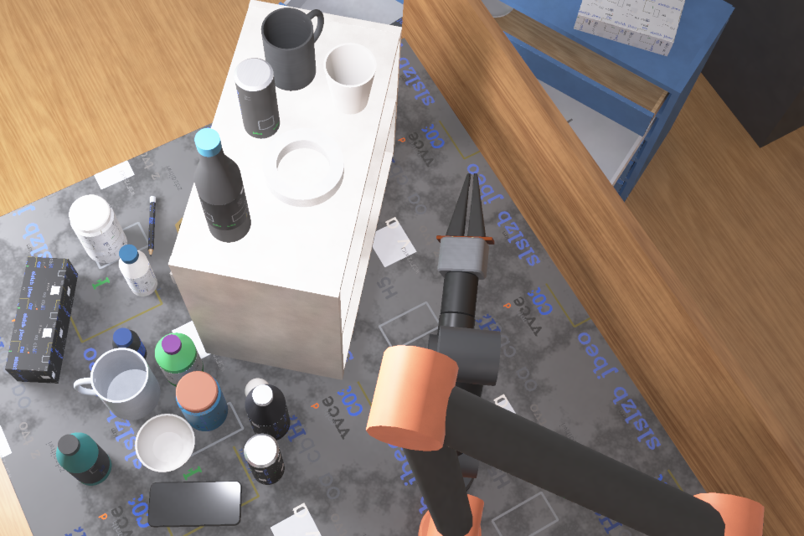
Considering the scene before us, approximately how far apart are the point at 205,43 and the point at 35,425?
4.538ft

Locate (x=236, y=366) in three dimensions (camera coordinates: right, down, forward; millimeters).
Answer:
(-281, 167, 1758)

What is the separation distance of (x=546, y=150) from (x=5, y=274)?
958 millimetres

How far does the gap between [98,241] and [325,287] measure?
0.524 metres

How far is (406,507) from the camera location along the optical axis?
1.674m

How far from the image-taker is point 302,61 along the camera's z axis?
1477mm

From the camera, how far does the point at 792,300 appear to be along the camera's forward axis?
2548mm

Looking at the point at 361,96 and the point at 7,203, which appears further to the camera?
the point at 7,203

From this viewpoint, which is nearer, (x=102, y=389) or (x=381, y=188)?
(x=102, y=389)

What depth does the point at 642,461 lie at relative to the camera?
1.719 m

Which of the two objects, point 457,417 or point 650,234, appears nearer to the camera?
point 457,417

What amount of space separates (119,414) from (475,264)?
630 mm

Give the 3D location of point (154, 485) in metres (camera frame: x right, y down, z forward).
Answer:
(-0.398, 0.350, 1.665)

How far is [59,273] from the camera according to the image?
5.709ft

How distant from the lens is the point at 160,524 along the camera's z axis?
1.641m

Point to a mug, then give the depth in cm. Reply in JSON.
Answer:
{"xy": [122, 383], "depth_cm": 173.4}

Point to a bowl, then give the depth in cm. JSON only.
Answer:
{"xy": [165, 442], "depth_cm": 169.7}

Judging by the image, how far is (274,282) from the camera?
1.412 meters

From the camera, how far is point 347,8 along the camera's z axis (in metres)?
2.459
